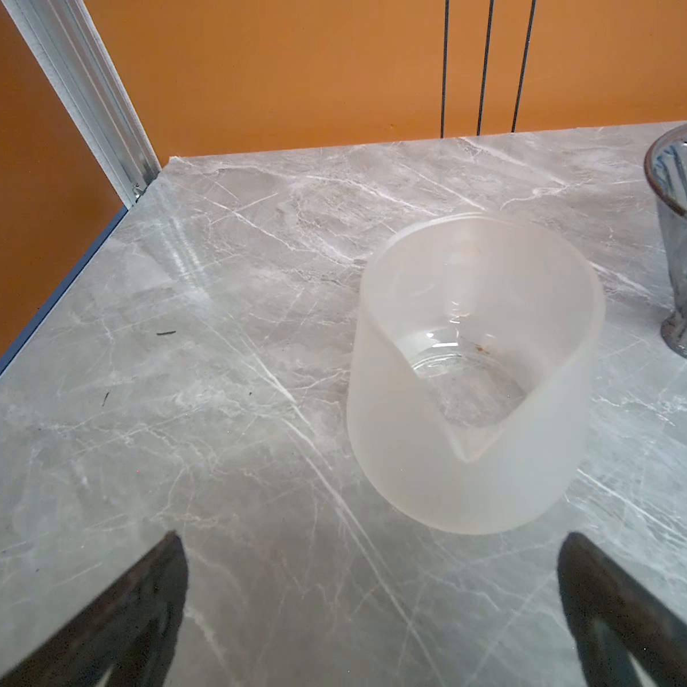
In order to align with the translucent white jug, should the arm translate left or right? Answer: right
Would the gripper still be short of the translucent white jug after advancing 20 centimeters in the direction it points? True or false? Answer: False
